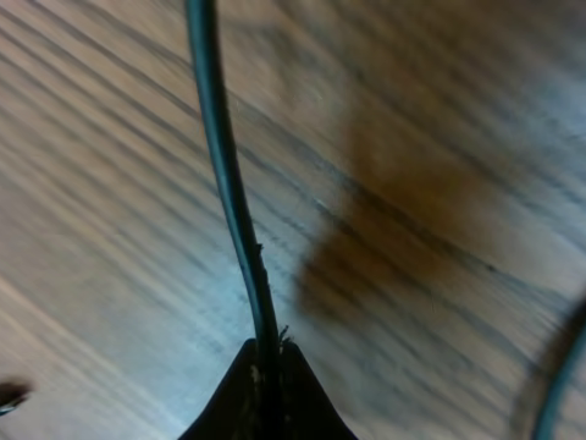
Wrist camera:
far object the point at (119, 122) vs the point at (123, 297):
the point at (123, 297)
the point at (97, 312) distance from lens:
13.2 cm
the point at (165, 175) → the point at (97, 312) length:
6.1 cm
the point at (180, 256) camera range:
11.3 cm
